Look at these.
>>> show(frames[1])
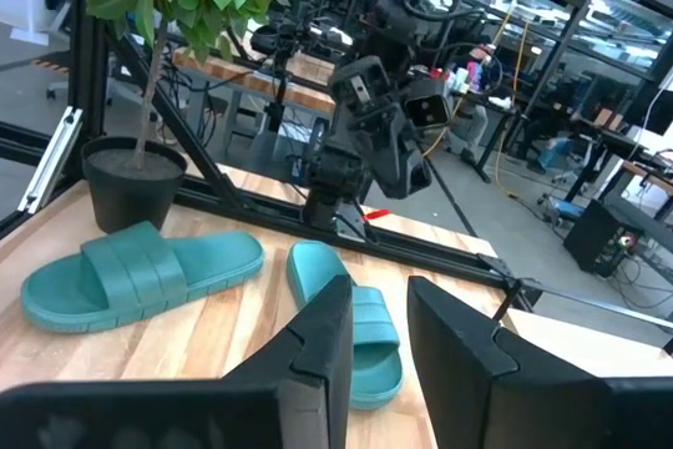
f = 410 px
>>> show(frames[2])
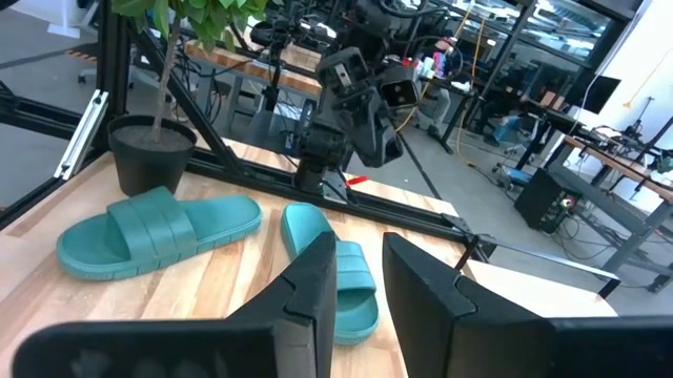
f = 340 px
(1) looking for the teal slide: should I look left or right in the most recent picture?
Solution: left
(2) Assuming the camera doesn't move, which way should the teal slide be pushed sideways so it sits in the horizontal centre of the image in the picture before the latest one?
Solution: right
